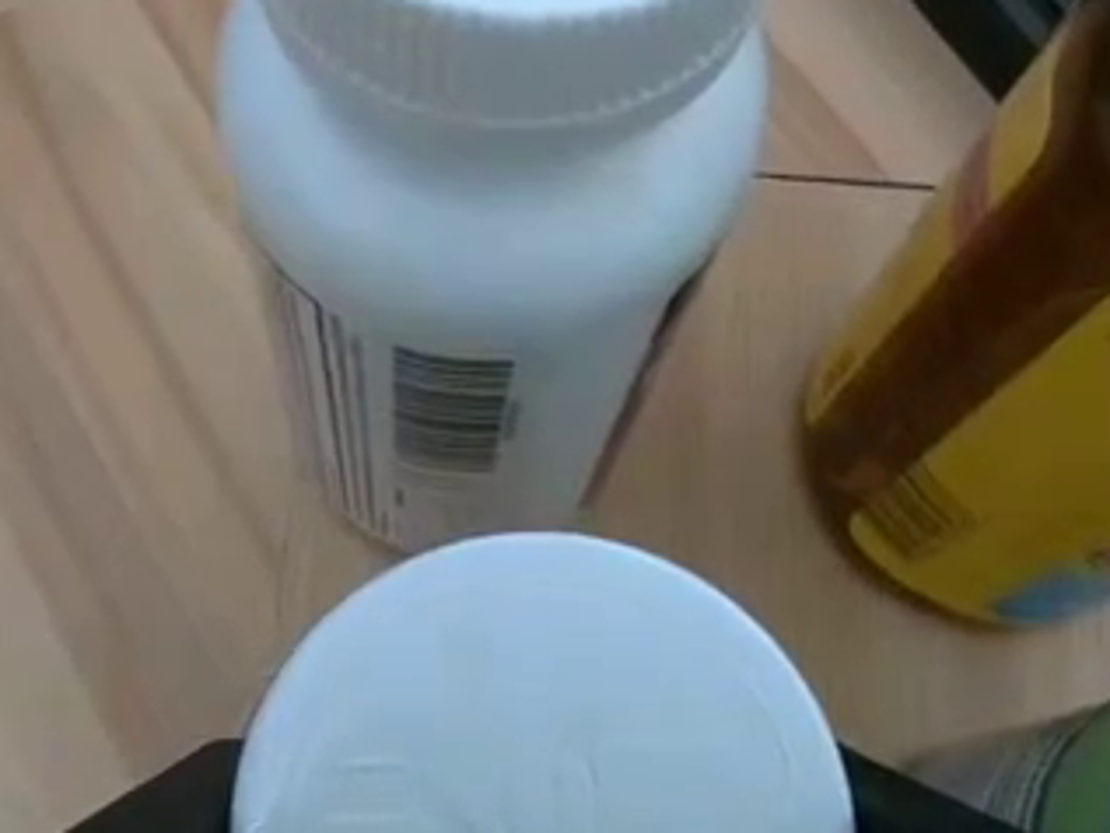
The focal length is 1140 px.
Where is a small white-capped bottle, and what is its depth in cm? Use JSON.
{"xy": [491, 106], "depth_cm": 10.2}
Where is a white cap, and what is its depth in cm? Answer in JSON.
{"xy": [547, 810], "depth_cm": 8.7}
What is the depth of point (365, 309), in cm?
12.8
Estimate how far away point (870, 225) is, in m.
0.23
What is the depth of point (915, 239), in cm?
17.3
